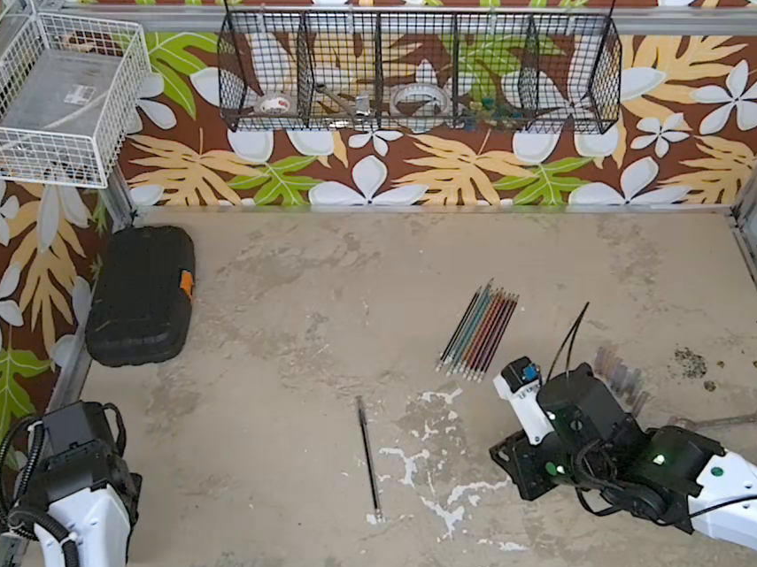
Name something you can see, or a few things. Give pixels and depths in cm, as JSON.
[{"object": "black plastic tool case", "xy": [142, 301], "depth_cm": 101.9}, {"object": "white wire basket", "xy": [37, 122], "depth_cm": 83.0}]
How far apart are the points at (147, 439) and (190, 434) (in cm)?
6.0
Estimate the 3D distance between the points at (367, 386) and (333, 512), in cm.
19.6
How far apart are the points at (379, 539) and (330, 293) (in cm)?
41.8
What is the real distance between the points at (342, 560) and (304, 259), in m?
0.520
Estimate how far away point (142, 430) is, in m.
0.945
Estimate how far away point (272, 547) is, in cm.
84.9
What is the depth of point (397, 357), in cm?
101.7
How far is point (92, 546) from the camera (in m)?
0.507
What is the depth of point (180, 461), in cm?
92.5
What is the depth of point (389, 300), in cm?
109.9
